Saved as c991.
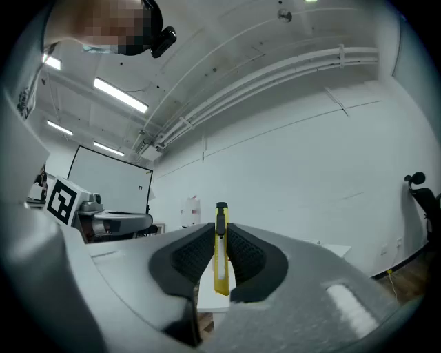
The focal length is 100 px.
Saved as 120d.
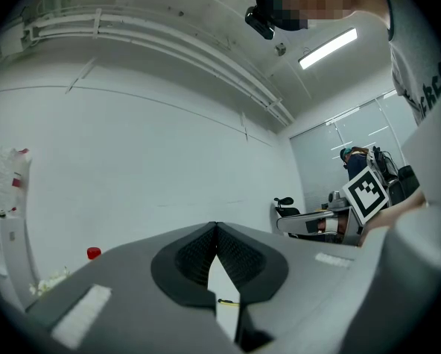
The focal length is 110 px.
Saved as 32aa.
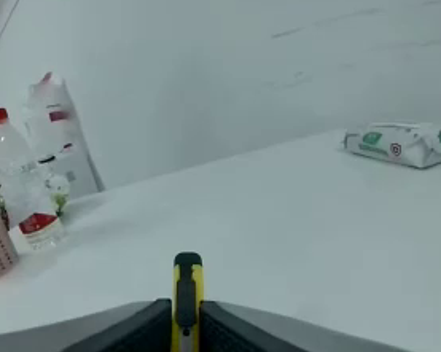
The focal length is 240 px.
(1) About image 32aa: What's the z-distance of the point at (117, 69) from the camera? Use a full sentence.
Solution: The z-distance from the camera to the point at (117, 69) is 1.00m.
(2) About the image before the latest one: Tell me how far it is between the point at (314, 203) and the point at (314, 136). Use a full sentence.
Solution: Measured in 3D, the distance from the point at (314, 203) to the point at (314, 136) is 1.37m.
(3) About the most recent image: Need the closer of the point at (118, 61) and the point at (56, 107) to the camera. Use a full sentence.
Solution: Measured from the camera, the closer of the point at (118, 61) and the point at (56, 107) is the point at (118, 61).
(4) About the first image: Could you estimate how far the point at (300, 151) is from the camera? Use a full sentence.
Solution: The estimated depth of the point at (300, 151) from the camera is 1.02m.
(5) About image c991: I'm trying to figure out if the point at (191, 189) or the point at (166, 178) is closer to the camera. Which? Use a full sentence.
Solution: When the point at (191, 189) and the point at (166, 178) are compared by distance to the camera, the closer is the point at (191, 189).
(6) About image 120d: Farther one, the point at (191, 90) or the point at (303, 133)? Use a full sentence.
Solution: Comparing the point at (303, 133) and the point at (191, 90), the more distant object is the point at (303, 133).
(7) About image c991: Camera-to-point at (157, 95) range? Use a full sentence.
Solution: The point at (157, 95) sits 1.87m from the camera.
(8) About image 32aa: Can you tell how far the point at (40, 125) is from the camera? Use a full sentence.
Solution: The camera sees the point at (40, 125) at a depth of 1.13m.
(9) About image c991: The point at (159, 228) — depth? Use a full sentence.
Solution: The point at (159, 228) sits 2.12m from the camera.
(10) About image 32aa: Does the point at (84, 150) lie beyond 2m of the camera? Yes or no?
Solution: No.
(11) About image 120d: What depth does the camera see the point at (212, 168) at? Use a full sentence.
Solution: The camera sees the point at (212, 168) at a depth of 1.19m.
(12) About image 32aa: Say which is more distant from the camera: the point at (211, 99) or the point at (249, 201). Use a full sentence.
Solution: Looking at the point at (211, 99) and the point at (249, 201), the one further back is the point at (211, 99).
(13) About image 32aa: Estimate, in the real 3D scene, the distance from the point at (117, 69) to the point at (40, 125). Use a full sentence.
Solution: The segment joining the point at (117, 69) and the point at (40, 125) has a length of 0.60m.
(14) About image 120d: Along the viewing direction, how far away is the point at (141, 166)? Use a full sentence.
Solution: In camera coordinates, the point at (141, 166) has a depth of 0.78m.
